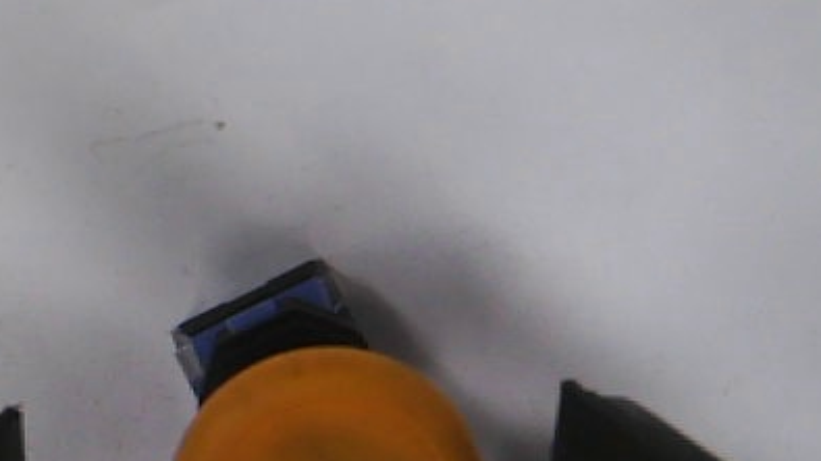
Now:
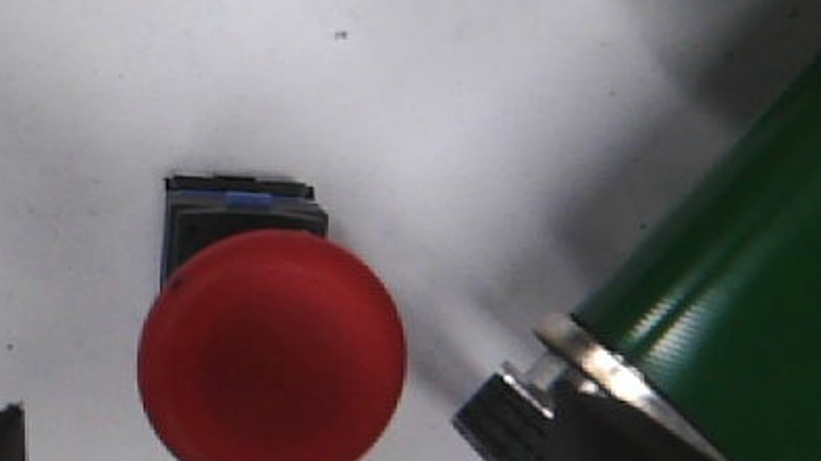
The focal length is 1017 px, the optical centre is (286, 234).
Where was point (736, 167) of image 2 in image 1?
out of view
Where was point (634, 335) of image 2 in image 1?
out of view
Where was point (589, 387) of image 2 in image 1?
out of view
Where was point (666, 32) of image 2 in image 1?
out of view
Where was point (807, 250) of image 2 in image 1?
out of view
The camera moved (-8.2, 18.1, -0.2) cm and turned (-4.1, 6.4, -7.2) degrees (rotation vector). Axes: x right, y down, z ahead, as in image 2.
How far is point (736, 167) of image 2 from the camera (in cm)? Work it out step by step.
Same point in image 1: out of view, so can't triangulate
Depth by eye ~ 16.3 cm
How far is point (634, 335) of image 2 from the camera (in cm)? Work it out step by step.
Same point in image 1: out of view, so can't triangulate
Depth by eye ~ 15.9 cm
